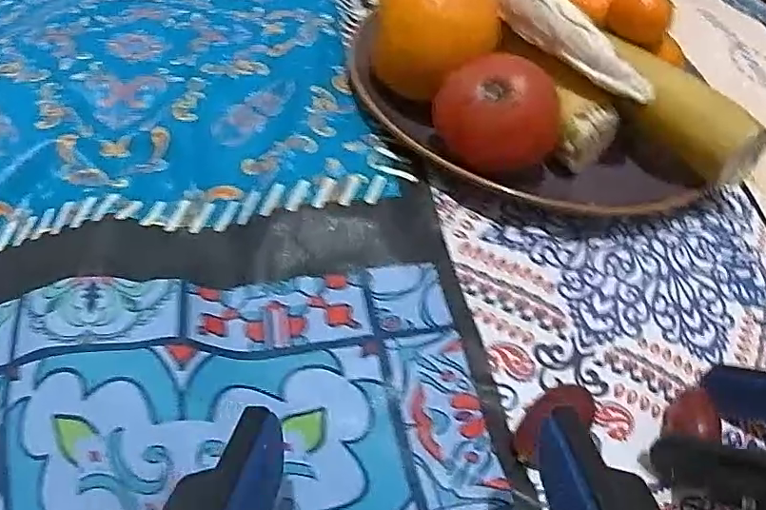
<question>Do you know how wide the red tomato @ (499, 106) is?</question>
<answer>about 1.9in</answer>
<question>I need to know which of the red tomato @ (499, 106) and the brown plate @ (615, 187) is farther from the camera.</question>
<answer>the brown plate</answer>
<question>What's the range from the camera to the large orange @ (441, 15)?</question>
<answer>about 8.6in</answer>
